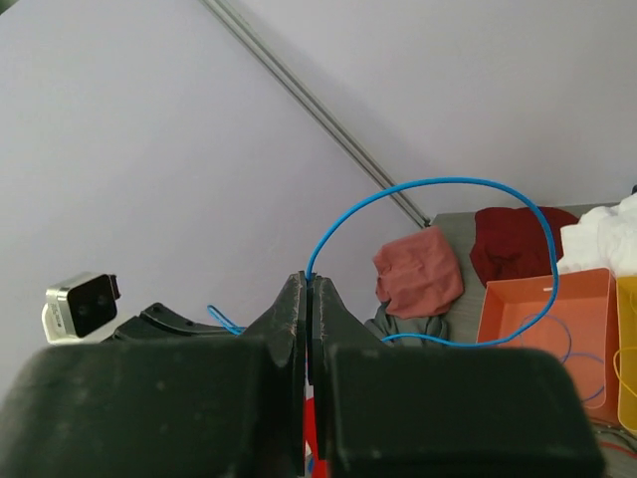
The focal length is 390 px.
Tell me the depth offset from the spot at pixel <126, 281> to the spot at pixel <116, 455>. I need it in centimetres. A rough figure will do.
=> about -72 cm
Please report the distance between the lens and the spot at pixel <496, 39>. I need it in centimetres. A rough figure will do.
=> about 54 cm
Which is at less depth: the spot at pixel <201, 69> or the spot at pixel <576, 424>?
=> the spot at pixel <576, 424>
